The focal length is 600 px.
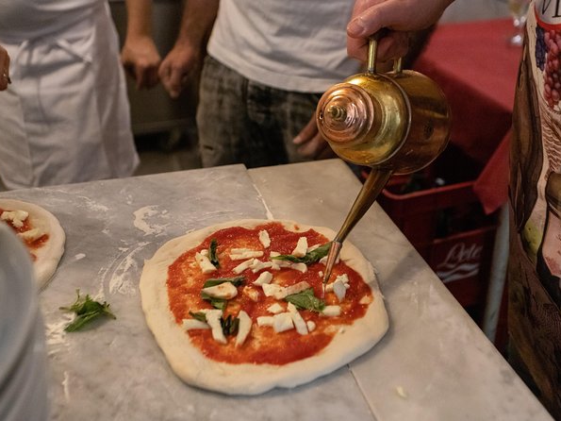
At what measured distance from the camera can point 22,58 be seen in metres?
1.61

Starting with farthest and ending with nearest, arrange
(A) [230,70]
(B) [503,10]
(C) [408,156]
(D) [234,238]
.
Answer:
(B) [503,10], (A) [230,70], (D) [234,238], (C) [408,156]

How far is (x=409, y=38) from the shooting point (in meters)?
1.07

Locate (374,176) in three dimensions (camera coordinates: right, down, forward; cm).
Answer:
(15, -5, 95)

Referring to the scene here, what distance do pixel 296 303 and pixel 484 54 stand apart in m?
1.46

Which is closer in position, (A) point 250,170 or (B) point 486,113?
(A) point 250,170

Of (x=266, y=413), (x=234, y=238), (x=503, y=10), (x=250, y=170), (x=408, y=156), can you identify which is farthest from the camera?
(x=503, y=10)

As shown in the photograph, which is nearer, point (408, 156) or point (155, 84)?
point (408, 156)

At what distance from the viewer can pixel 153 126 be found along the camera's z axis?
322 cm

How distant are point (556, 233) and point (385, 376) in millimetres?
323

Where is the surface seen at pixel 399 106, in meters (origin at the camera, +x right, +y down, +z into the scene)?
(0.17, -0.15, 0.87)

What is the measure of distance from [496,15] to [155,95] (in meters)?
1.72

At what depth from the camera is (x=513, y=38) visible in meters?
2.12

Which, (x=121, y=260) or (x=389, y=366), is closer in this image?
(x=389, y=366)

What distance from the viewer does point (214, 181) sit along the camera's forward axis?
133 cm

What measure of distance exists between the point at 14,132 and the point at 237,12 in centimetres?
70

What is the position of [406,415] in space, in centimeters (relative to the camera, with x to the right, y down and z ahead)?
(17, 27, 78)

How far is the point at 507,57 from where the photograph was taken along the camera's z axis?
201 centimetres

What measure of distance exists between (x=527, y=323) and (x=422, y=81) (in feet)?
1.44

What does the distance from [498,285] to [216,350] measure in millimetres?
1048

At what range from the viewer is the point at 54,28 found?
1634mm

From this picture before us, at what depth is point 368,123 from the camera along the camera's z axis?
0.85m

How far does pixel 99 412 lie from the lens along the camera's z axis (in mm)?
780
